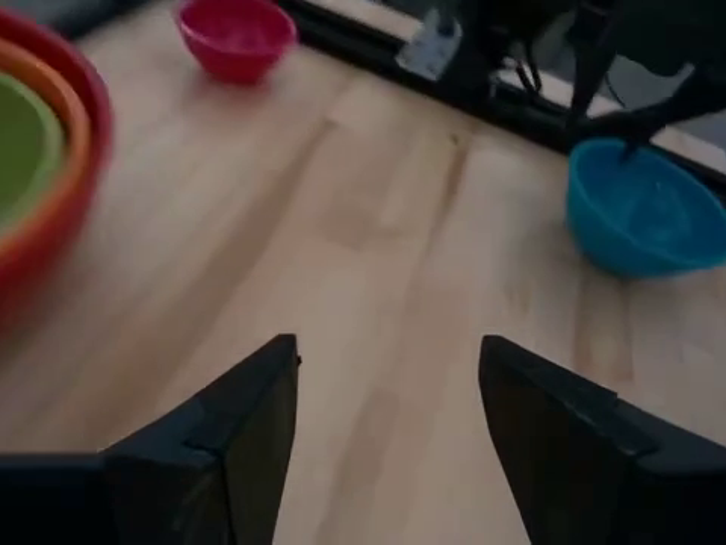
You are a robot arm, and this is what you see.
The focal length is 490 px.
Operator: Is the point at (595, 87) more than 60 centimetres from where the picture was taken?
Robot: no
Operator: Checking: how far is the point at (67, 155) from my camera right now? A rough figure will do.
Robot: Around 25 centimetres.
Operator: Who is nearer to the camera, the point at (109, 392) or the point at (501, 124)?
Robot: The point at (109, 392), it seems.
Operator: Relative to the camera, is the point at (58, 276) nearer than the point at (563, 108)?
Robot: yes
